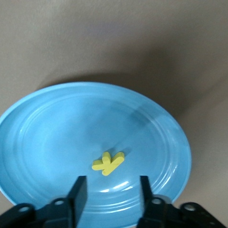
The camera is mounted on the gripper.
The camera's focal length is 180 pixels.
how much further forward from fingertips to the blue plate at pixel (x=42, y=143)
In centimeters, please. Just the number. 2.6
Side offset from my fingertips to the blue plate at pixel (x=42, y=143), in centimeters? 7.3 to the left
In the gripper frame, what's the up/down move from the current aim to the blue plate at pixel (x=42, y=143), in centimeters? 3.2 up
